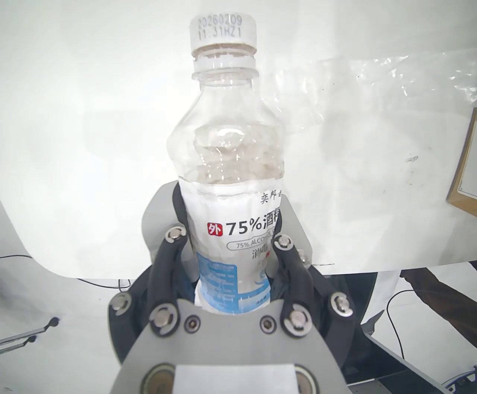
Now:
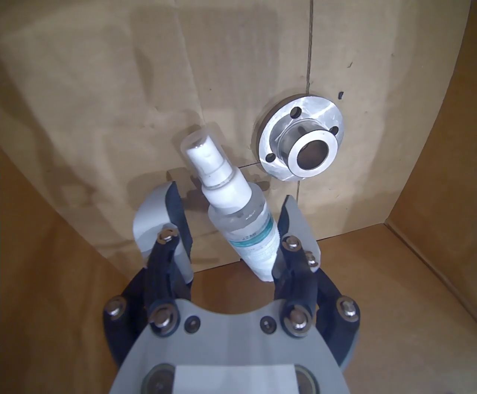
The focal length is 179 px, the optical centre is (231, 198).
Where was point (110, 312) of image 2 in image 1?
on the gripper
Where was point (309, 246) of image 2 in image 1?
moved
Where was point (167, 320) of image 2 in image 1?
on the gripper
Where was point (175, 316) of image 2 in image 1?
on the gripper
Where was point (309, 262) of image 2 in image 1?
on the gripper
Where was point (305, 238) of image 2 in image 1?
moved
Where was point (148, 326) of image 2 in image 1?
on the gripper
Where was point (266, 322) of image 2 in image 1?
on the gripper
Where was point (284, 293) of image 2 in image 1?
on the gripper
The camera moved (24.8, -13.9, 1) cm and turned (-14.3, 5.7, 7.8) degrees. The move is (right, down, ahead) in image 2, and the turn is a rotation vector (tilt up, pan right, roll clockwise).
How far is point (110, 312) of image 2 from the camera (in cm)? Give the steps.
Match in image 1: it moves with the camera, so can't triangulate
Depth by eye ≈ 6.6 cm
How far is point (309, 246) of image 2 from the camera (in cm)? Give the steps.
Match in image 1: it moved, so can't triangulate
Depth by eye ≈ 9.3 cm
